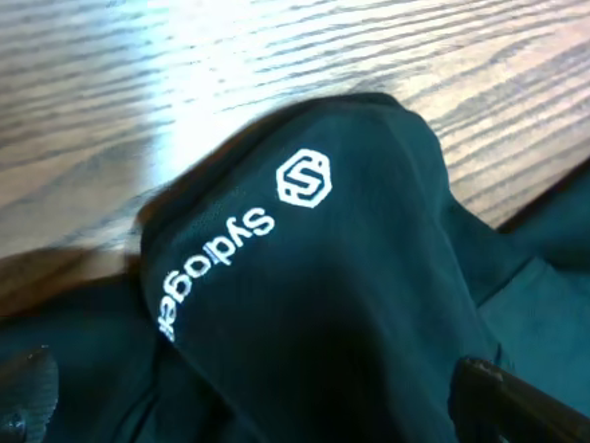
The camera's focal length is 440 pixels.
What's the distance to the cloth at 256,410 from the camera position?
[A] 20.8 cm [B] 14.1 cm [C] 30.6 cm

[B]

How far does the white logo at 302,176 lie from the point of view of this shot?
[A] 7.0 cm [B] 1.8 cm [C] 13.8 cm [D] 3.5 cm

[C]

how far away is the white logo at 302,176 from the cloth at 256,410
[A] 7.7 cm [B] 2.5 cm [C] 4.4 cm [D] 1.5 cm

[A]

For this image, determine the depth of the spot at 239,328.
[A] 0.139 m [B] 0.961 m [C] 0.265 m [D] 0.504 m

[A]

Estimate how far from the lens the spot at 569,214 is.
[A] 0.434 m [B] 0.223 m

[B]

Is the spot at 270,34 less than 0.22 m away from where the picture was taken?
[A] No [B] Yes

[B]

